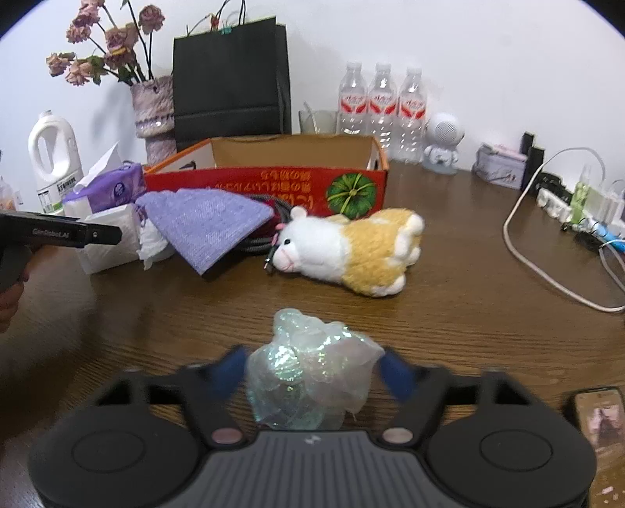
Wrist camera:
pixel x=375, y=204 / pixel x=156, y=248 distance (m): 0.249
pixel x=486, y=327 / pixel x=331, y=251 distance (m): 0.146
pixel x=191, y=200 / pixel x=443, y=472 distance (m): 0.307
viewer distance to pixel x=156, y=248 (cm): 27.1
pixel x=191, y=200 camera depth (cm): 27.9
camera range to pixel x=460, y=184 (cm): 49.5
